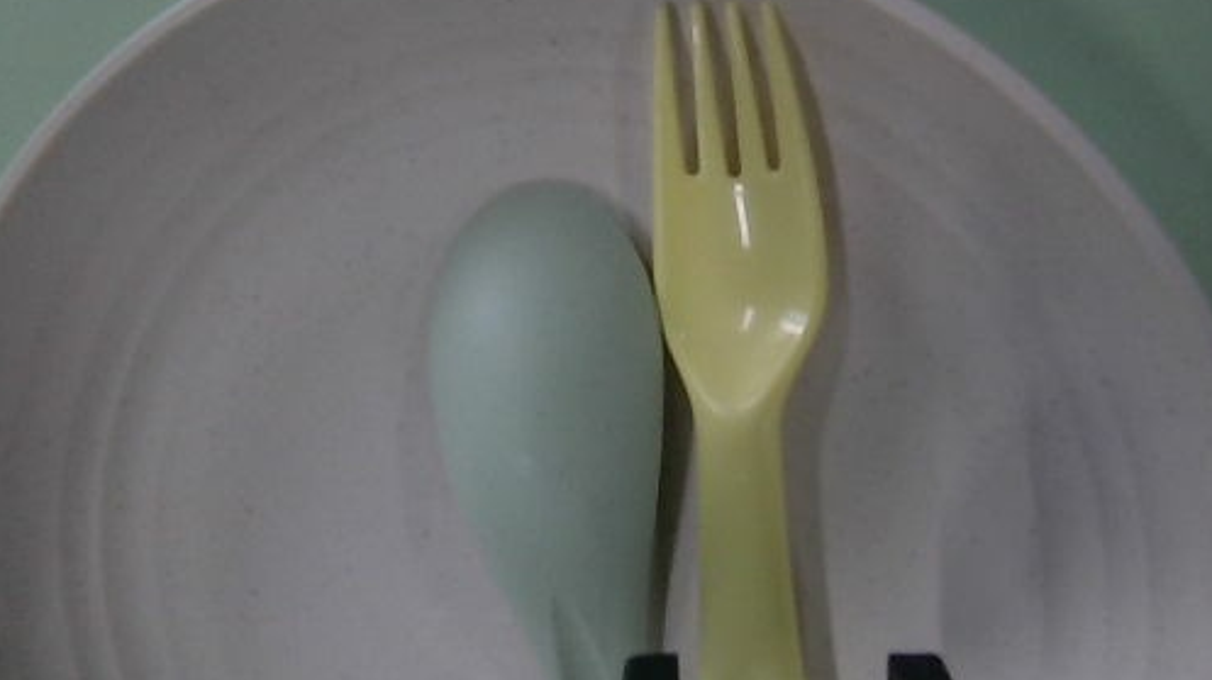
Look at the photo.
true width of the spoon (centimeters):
3.0
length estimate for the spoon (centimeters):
7.2
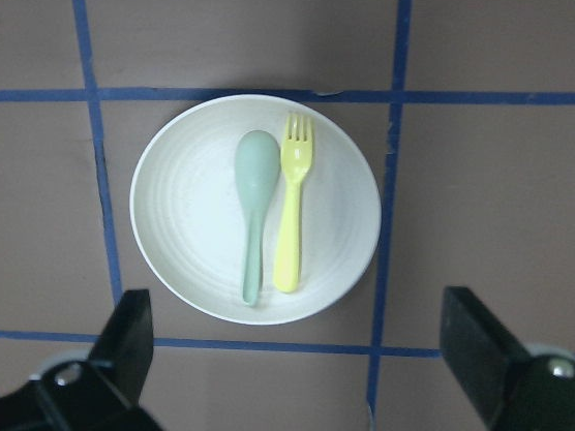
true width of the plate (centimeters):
20.0
